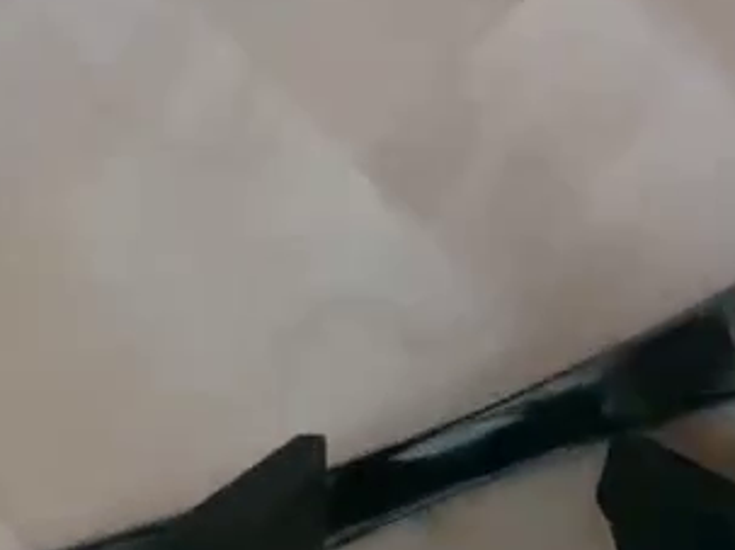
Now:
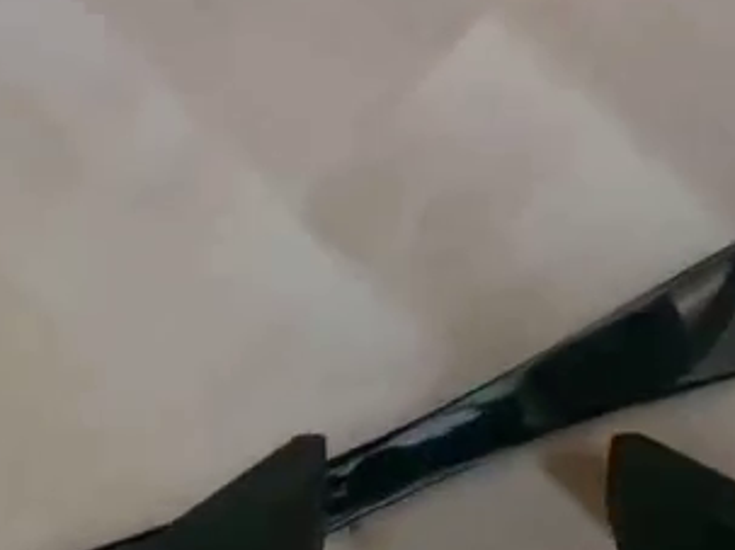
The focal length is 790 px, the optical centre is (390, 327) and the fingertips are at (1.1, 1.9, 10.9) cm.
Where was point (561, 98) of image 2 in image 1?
[650, 43]
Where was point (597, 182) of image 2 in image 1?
[689, 136]
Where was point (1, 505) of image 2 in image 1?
[46, 476]
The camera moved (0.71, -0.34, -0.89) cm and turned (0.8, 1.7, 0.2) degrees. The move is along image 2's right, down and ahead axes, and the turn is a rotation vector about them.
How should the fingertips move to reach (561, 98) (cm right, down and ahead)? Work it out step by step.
Same point in image 1: (650, 43)
Lens distortion: small
Without the rotation = (650, 43) rotated by (-0.8, -1.7, -0.2) degrees = (622, 57)
Disparity in x = 622 - 561 = 61 px
Pixels from centre = 622 - 390 = 232 px
Depth = (focal length * move right - pixels from centre * move ahead) / disparity = (790 * 0.71 - 232 * (-0.89)) / 61 = (560.9 - (-206.48)) / 61 = 767.38 / 61 = 12.6 cm
Right of the camera = (x - centre x) * depth / focal length = (561 - 390) * 12.6 / 790 = 2.7 cm
Down from the camera = (y - centre y) * depth / focal length = (98 - 327) * 12.6 / 790 = -3.7 cm
From the fingertips = (right, down, depth) - fingertips = (2.7, -3.7, 12.6) - (1.1, 1.9, 10.9) = (1.6, -5.6, 1.7) cm
If I closed now, would that point be between the fingertips? no
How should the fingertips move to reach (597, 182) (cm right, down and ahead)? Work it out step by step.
Same point in image 1: (689, 136)
Lens distortion: small
Without the rotation = (689, 136) rotated by (-0.8, -1.7, -0.2) degrees = (661, 149)
Disparity in x = 661 - 597 = 64 px
Pixels from centre = 661 - 390 = 271 px
Depth = (focal length * move right - pixels from centre * move ahead) / disparity = (790 * 0.71 - 271 * (-0.89)) / 64 = (560.9 - (-241.19)) / 64 = 802.09 / 64 = 12.5 cm
Right of the camera = (x - centre x) * depth / focal length = (597 - 390) * 12.5 / 790 = 3.3 cm
Down from the camera = (y - centre y) * depth / focal length = (182 - 327) * 12.5 / 790 = -2.3 cm
From the fingertips = (right, down, depth) - fingertips = (3.3, -2.3, 12.5) - (1.1, 1.9, 10.9) = (2.2, -4.2, 1.6) cm
If I closed now, would that point be between the fingertips? no
